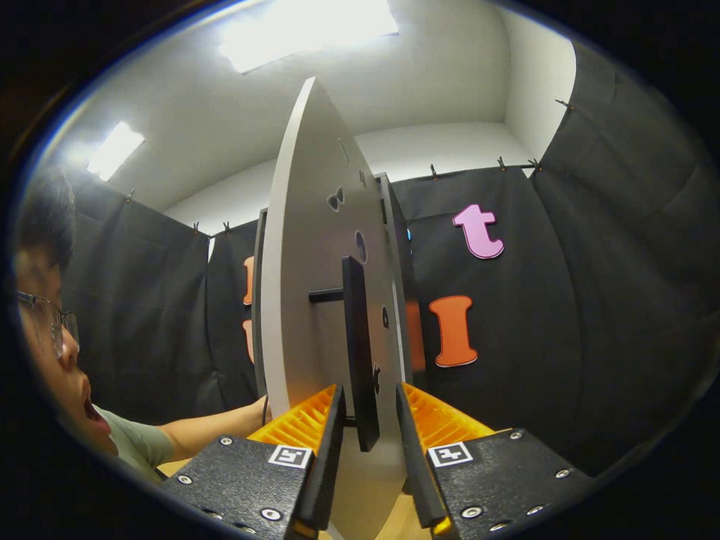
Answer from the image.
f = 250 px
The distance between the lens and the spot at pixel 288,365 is 4.3 inches.
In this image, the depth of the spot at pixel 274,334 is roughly 4.4 inches.
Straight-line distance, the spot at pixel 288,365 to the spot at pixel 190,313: 49.7 inches.
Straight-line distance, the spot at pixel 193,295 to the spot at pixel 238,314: 14.8 inches.
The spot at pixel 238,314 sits 37.1 inches from the camera.
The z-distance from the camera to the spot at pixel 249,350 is 33.6 inches.
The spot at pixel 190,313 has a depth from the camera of 40.0 inches.
